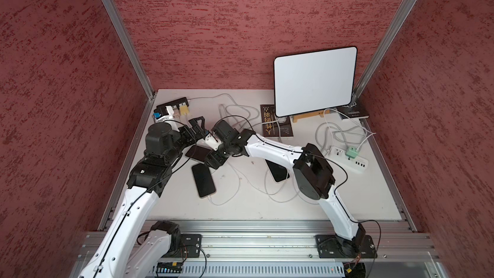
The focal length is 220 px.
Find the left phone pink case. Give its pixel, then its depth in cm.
(201, 171), 92.9 cm
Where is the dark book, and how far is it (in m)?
(274, 126), 1.077 m
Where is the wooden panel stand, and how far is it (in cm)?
(295, 118), 108.2 cm
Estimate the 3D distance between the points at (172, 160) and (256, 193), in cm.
43.2
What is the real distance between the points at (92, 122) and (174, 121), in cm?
41.9
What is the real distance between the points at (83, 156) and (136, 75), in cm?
51.8
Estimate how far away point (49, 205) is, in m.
0.619
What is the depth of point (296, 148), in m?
0.589
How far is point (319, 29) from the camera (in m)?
0.969
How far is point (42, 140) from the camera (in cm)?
59.6
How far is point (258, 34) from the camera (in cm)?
98.6
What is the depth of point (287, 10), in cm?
90.3
